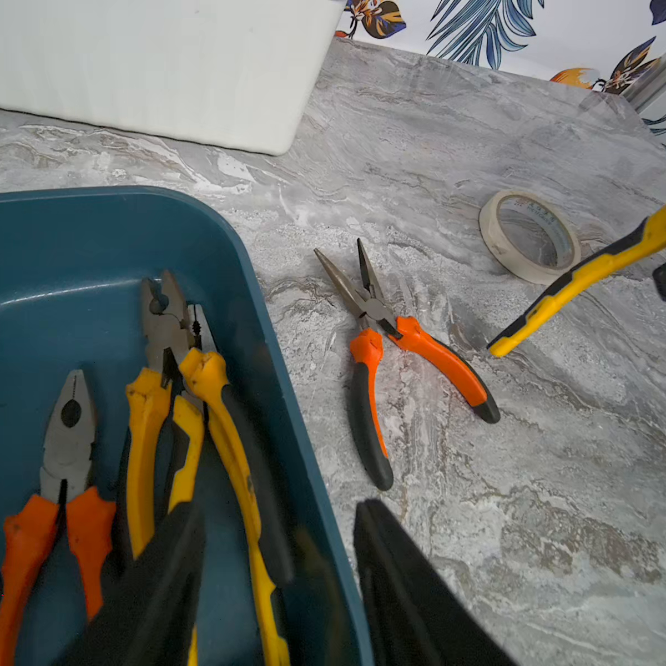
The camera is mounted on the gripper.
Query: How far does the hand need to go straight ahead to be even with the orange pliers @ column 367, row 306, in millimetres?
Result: 175 mm
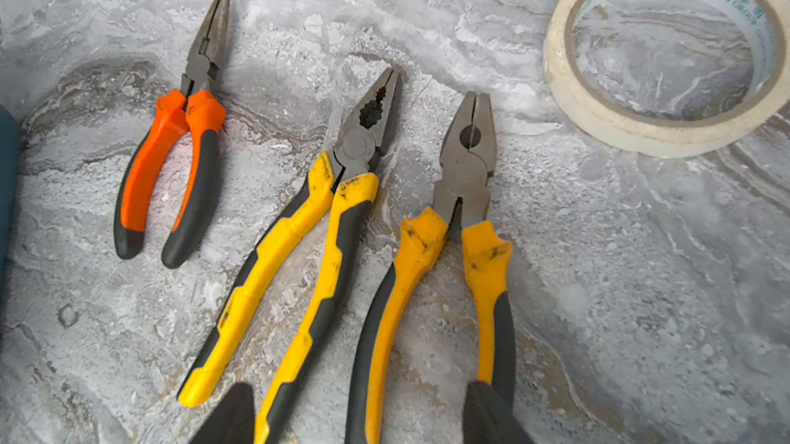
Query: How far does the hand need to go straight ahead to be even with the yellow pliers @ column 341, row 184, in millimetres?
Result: 112 mm
